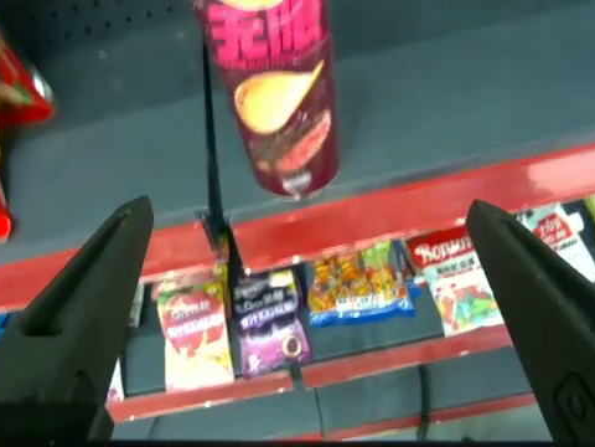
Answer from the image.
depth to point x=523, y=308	99 millimeters.
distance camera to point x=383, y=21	393 millimeters.
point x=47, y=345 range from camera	74 millimeters.
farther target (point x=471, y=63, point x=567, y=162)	Point x=471, y=63.
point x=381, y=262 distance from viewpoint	652 millimeters.
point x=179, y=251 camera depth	293 millimeters.
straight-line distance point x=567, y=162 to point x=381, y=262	394 millimeters.
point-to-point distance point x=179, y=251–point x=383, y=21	285 millimeters.
